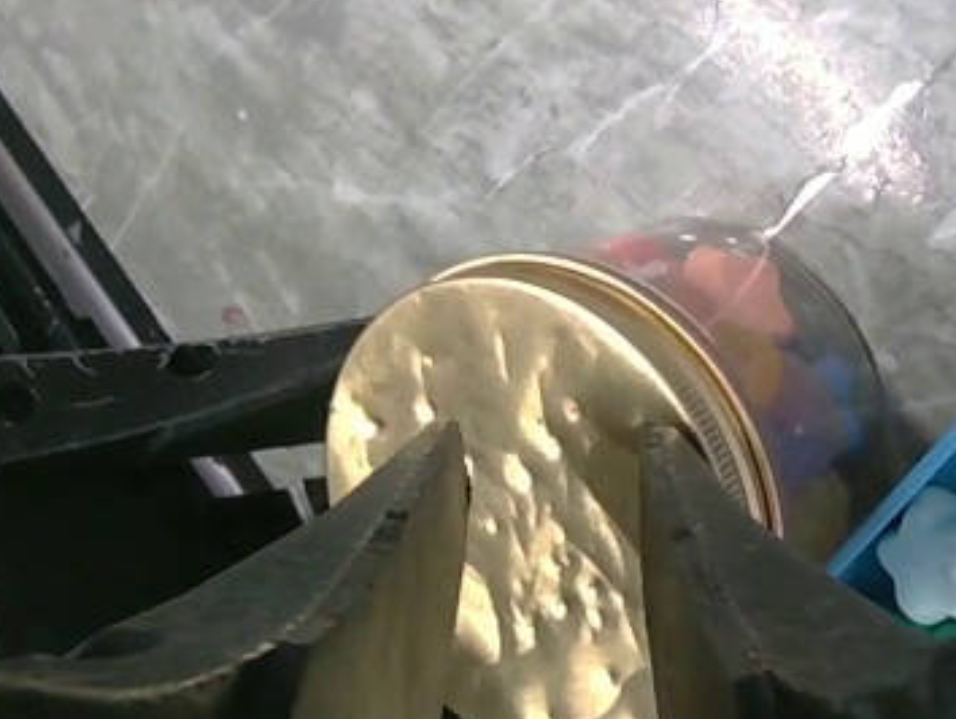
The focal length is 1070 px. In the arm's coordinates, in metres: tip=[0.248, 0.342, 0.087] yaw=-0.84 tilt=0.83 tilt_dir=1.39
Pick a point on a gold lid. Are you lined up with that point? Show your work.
Gold lid: at (552, 366)
Where the gripper would land if it went straight down: (585, 431)
Error right in the image ≈ -0.006 m
Error up in the image ≈ 0.010 m
Image right, in the arm's axes = (cos(yaw), sin(yaw)) = (cos(-0.84), sin(-0.84)) = (0.667, -0.745)
Image up, in the arm's axes = (-sin(yaw), cos(yaw)) = (0.745, 0.667)
Move = error right · image right + error up · image up = -0.006 · (0.667, -0.745) + 0.010 · (0.745, 0.667) = (0.003, 0.011) m
Goal = tip + move = (0.248, 0.342) + (0.003, 0.011) = (0.251, 0.353) m
Length of the move = √(0.003² + 0.011²) = 0.011 m
Lined up (within 0.02 m)? 0.011 < 0.02, so yes
